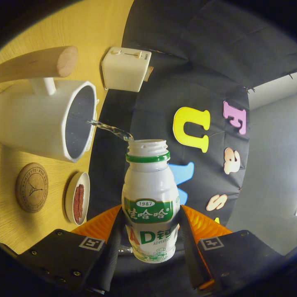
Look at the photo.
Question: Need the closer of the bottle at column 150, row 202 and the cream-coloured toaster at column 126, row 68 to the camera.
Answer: bottle

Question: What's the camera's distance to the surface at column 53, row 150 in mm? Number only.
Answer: 74

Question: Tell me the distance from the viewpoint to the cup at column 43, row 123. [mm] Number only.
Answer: 65

